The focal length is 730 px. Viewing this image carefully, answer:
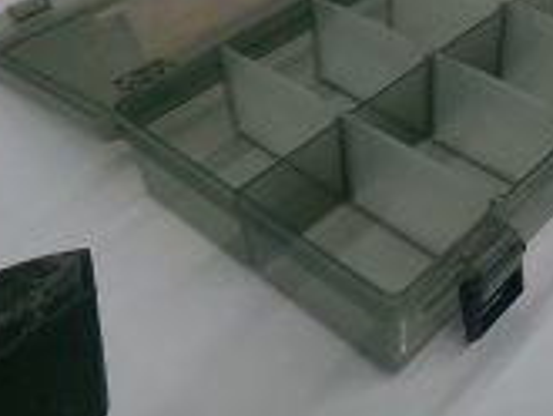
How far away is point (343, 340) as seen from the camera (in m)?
0.234

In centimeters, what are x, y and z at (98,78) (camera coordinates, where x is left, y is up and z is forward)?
(7.7, 5.7, 34.0)

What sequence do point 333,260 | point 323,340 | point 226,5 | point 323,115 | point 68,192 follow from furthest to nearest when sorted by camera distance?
point 226,5 > point 68,192 > point 323,115 > point 323,340 > point 333,260

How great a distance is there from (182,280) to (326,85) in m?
0.117

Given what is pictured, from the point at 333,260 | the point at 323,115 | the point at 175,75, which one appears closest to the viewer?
the point at 333,260

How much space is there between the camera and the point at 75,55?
356 millimetres

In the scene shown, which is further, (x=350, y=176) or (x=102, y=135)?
(x=102, y=135)

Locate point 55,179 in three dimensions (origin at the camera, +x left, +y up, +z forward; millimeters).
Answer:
(85, 11, 303)

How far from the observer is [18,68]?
0.343 m

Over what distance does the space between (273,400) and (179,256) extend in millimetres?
69

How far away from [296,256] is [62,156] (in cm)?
14.0

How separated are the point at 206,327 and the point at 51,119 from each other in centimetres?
13.6

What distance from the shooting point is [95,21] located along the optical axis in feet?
1.233

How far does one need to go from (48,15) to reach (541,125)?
0.838 feet

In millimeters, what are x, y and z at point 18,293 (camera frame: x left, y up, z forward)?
(25, -9, 77)

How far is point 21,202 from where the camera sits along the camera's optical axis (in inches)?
11.65

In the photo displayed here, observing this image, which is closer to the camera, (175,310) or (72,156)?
(175,310)

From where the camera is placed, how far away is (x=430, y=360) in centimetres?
22.5

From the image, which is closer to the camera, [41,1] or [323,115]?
[323,115]

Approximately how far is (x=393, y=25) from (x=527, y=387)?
0.193 m

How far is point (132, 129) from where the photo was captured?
0.256 m

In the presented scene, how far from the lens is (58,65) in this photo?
0.352 m

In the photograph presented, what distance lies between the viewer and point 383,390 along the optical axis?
8.65 inches
